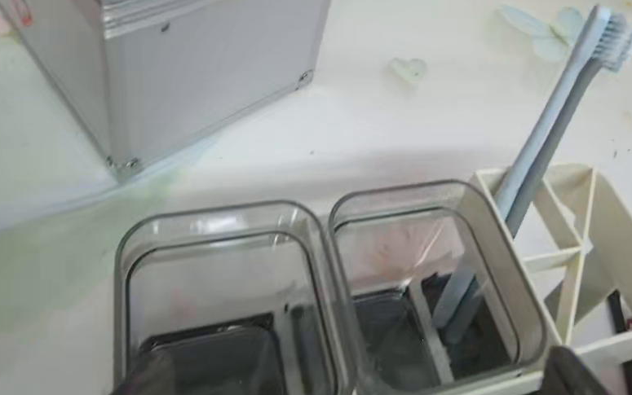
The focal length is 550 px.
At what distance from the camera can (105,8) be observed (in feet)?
0.81

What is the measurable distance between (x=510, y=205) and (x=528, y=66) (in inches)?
11.11

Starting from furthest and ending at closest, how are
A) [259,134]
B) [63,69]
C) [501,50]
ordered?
[501,50], [259,134], [63,69]

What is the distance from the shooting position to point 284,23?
34.4cm

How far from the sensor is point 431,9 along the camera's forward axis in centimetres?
51.2

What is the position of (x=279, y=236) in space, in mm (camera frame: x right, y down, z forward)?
(-14, 13, 234)

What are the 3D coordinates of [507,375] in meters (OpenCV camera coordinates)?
(0.071, 0.058, 0.212)

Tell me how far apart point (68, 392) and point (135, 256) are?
0.11 metres

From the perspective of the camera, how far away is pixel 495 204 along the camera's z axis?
0.787 feet

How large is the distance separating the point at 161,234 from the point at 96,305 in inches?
4.58

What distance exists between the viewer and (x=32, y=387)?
0.29m

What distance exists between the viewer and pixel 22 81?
0.38 meters

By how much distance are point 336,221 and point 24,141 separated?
229 mm

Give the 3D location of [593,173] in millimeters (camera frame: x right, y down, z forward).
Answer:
(137, -12, 262)

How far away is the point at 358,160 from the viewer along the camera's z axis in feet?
1.29

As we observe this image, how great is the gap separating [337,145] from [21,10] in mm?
223

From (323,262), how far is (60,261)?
17.4 centimetres

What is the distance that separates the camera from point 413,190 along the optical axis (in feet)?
0.79

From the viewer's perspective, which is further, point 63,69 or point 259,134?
point 259,134

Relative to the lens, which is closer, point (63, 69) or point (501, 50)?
point (63, 69)

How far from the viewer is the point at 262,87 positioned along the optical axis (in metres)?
0.38

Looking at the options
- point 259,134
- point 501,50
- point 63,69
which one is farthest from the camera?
point 501,50
